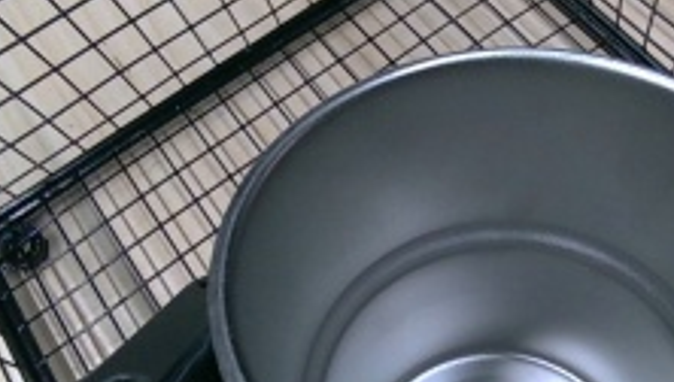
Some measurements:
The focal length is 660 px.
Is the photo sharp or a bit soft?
The photo is a bit soft and low in detail, though the main shapes are still clear.
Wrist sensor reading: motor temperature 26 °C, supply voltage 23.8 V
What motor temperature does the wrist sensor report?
The wrist sensor reports a motor temperature of 26 °C.
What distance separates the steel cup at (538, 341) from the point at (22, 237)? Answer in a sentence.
In the real scene, the steel cup at (538, 341) and the point at (22, 237) are separated by 0.168 metres, point to point.
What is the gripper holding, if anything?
Can't tell, no gripper fingers are clearly visible
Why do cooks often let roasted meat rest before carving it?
Resting helps the meat keep more of its juices when it is cut.
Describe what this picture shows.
A round, grey, metallic-looking container with a shiny rim is seen from above against a black wire grid, with a pale, wood-like surface showing through the grid.
